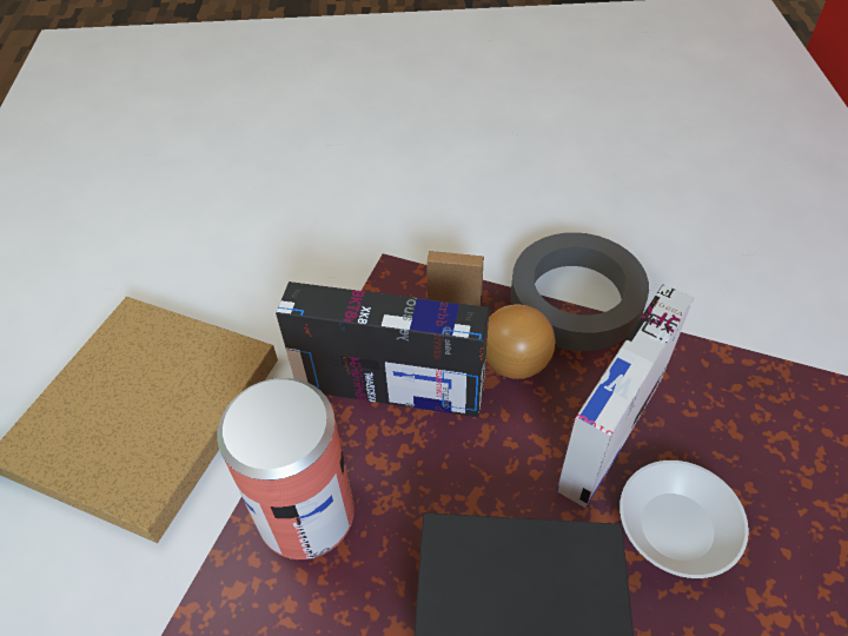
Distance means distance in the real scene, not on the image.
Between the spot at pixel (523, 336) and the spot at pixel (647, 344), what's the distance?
~0.096 meters
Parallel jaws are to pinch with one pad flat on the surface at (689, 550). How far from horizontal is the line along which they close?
~90 degrees
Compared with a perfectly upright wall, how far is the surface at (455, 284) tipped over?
~0 degrees
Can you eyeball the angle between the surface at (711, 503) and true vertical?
~46 degrees
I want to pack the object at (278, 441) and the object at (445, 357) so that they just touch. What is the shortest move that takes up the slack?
~0.064 meters
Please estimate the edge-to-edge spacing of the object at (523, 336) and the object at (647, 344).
~0.052 meters
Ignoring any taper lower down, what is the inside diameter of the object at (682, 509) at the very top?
~0.077 meters
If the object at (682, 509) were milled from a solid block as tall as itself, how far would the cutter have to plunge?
~0.016 meters
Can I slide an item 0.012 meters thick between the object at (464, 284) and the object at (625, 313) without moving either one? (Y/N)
Y
